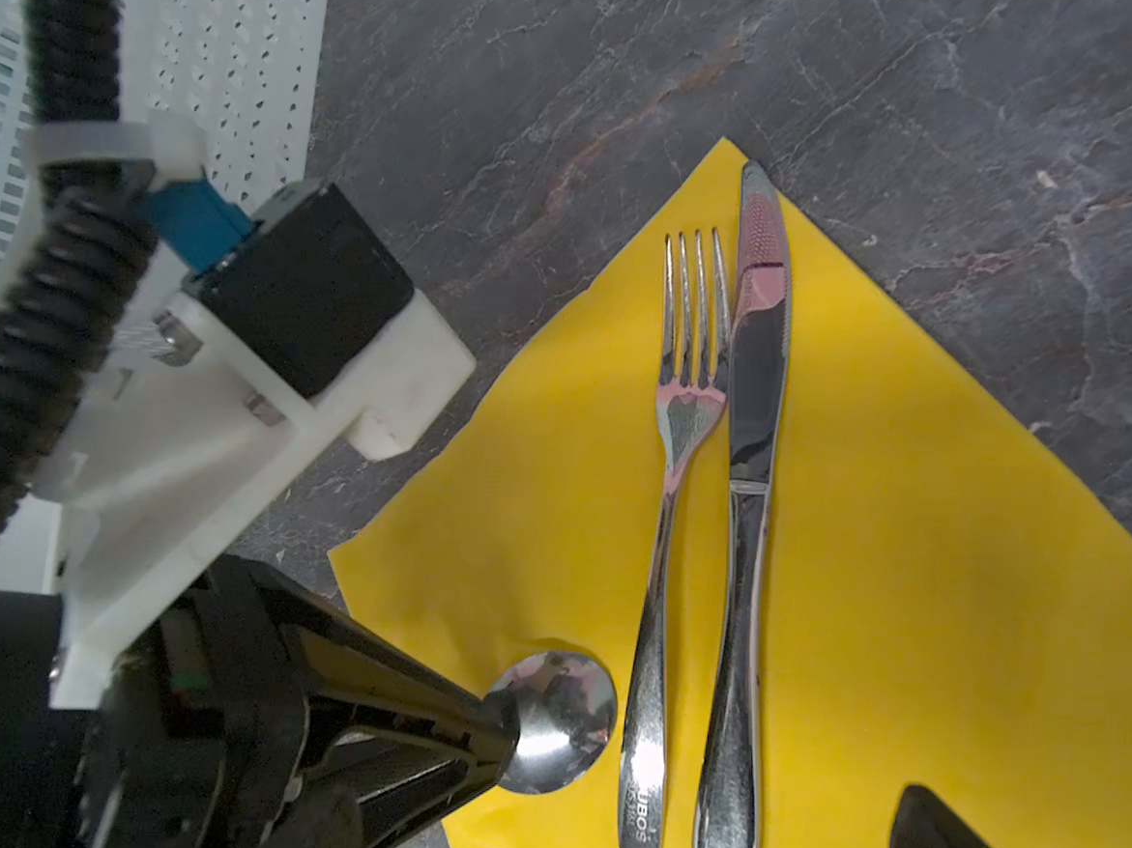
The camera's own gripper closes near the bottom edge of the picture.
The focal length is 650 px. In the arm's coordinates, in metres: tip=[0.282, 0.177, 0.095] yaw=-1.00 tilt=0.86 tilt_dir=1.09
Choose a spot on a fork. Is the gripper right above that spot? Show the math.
Fork: pixel (694, 347)
Where the gripper would land: (779, 751)
Error right in the image ≈ -0.017 m
Error up in the image ≈ 0.105 m
Image right, in the arm's axes = (cos(yaw), sin(yaw)) = (cos(-1.00), sin(-1.00)) = (0.540, -0.841)
Image up, in the arm's axes = (-sin(yaw), cos(yaw)) = (0.841, 0.540)
Move = error right × image right + error up × image up = -0.017 × (0.540, -0.841) + 0.105 × (0.841, 0.540) = (0.079, 0.071) m
Goal = tip + move = (0.282, 0.177) + (0.079, 0.071) = (0.361, 0.248) m
Distance to move = √(0.079² + 0.071²) = 0.106 m
Lined up (within 0.02 m)? 0.106 ≥ 0.02, so no
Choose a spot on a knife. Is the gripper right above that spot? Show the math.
Knife: pixel (727, 830)
Where the gripper would land: (779, 751)
Error right in the image ≈ -0.014 m
Error up in the image ≈ -0.018 m
Image right, in the arm's axes = (cos(yaw), sin(yaw)) = (cos(-1.00), sin(-1.00)) = (0.540, -0.841)
Image up, in the arm's axes = (-sin(yaw), cos(yaw)) = (0.841, 0.540)
Move = error right × image right + error up × image up = -0.014 × (0.540, -0.841) + (-0.018) × (0.841, 0.540) = (-0.023, 0.002) m
Goal = tip + move = (0.282, 0.177) + (-0.023, 0.002) = (0.259, 0.179) m
Distance to move = √((-0.023)² + 0.002²) = 0.023 m
Lined up (within 0.02 m)? 0.023 ≥ 0.02, so no
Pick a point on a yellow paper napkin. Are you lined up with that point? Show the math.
Yellow paper napkin: pixel (991, 656)
Where the gripper would land: (779, 751)
Error right in the image ≈ 0.050 m
Error up in the image ≈ 0.022 m
Image right, in the arm's axes = (cos(yaw), sin(yaw)) = (cos(-1.00), sin(-1.00)) = (0.540, -0.841)
Image up, in the arm's axes = (-sin(yaw), cos(yaw)) = (0.841, 0.540)
Move = error right × image right + error up × image up = 0.050 × (0.540, -0.841) + 0.022 × (0.841, 0.540) = (0.046, -0.030) m
Goal = tip + move = (0.282, 0.177) + (0.046, -0.030) = (0.328, 0.147) m
Distance to move = √(0.046² + (-0.030)²) = 0.055 m
Lined up (within 0.02 m)? 0.055 ≥ 0.02, so no
